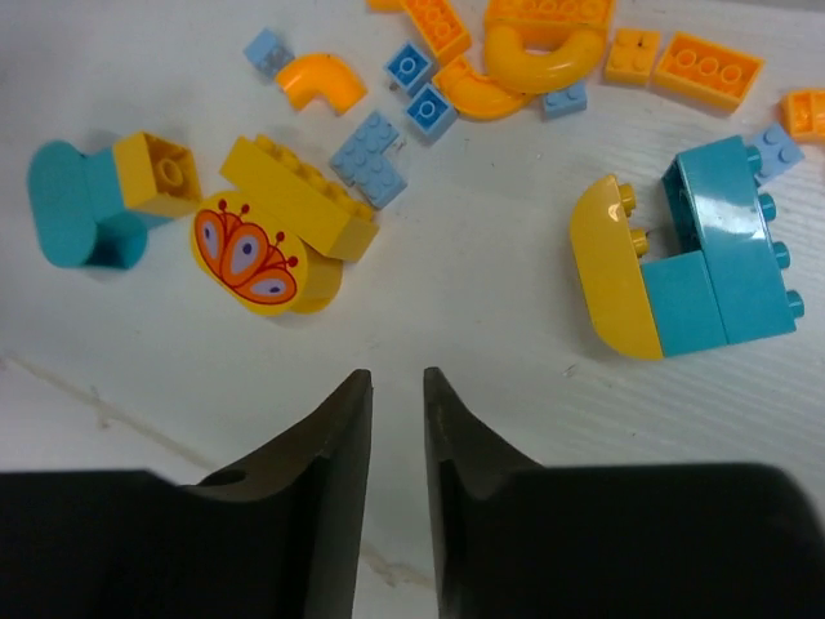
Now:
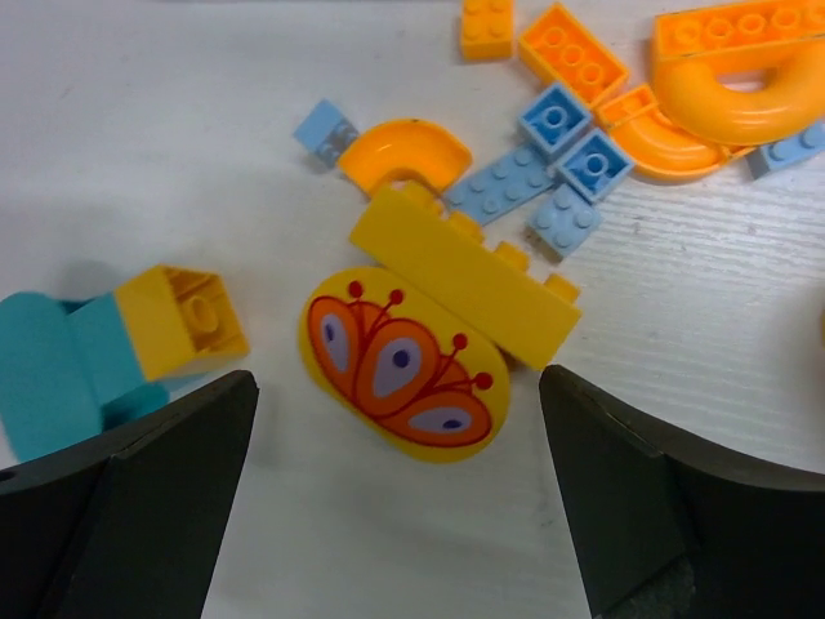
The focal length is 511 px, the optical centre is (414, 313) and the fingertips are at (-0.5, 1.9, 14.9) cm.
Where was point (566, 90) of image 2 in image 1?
[420, 44]
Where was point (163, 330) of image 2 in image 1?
[139, 176]
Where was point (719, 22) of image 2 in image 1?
[529, 1]
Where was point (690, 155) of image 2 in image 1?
[497, 99]
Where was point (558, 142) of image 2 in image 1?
[409, 84]
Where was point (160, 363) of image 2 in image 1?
[135, 197]
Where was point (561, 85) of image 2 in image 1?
[418, 40]
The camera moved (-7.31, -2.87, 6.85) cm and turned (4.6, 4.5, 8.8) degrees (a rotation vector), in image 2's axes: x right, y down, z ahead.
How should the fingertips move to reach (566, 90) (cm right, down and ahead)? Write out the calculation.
Match in image 1: (420, 44)
Lens distortion: small
Corrected for the turn = (420, 44) rotated by (-4.6, -4.5, -8.8) degrees = (344, 98)
Disparity in x = 344 − 566 = -222 px
Pixels from centre = 344 − 414 = -70 px
Depth = (focal length × move right − pixels from centre × move ahead) ÷ disparity = (511 × (-7.31) − (-70) × 6.85) ÷ (-222) = (-3735.41 − (-479.5)) ÷ (-222) = -3255.91 ÷ (-222) = 14.7 cm
Right of the camera = (x − centre x) × depth ÷ focal length = (566 − 414) × 14.7 ÷ 511 = 4.4 cm
Down from the camera = (y − centre y) × depth ÷ focal length = (90 − 313) × 14.7 ÷ 511 = -6.4 cm
Offset = (right, down, depth) − fingertips = (4.4, -6.4, 14.7) − (-0.5, 1.9, 14.9) = (4.9, -8.3, -0.2) cm
Between the fingers? no
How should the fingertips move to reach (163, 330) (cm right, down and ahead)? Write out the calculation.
Match in image 1: (139, 176)
Lens distortion: small
Corrected for the turn = (139, 176) rotated by (-4.6, -4.5, -8.8) degrees = (74, 261)
Disparity in x = 74 − 163 = -89 px
Pixels from centre = 74 − 414 = -340 px
Depth = (focal length × move right − pixels from centre × move ahead) ÷ disparity = (511 × (-7.31) − (-340) × 6.85) ÷ (-89) = (-3735.41 − (-2329)) ÷ (-89) = -1406.41 ÷ (-89) = 15.8 cm
Right of the camera ≈ -7.9 cm
Down from the camera ≈ 0.6 cm
Offset = (right, down, depth) − fingertips = (-7.9, 0.6, 15.8) − (-0.5, 1.9, 14.9) = (-7.4, -1.3, 0.9) cm
Between the fingers? no
